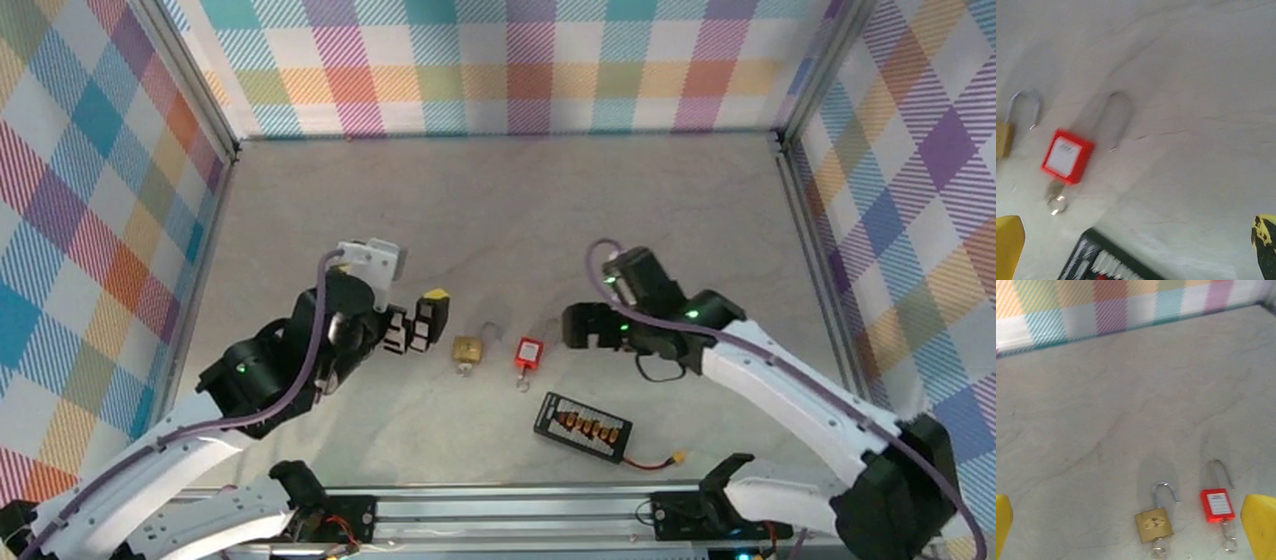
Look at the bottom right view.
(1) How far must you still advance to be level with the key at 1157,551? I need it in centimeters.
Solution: around 14.0 centimeters
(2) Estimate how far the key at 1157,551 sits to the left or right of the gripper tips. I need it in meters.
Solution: right by 0.047 meters
